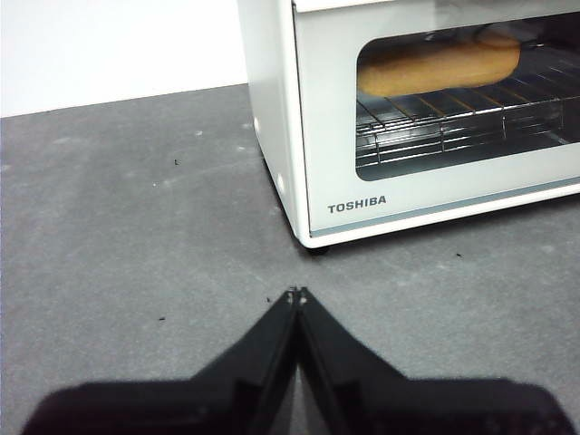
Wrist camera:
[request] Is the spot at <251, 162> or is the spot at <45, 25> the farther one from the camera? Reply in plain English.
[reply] Farther: the spot at <45, 25>
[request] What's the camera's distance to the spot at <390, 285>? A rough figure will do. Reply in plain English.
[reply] It's 0.29 metres away.
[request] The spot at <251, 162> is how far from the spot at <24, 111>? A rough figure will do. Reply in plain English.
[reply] About 0.43 metres, straight-line.
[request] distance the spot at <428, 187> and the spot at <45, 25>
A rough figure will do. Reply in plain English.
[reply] That's roughly 0.60 metres.
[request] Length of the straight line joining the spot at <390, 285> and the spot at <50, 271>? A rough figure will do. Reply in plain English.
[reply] Best guess: 0.26 metres.
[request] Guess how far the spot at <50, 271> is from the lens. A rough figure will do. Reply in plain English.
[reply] Looks like 0.32 metres.
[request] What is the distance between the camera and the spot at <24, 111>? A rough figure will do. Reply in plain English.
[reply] 0.64 metres, roughly.
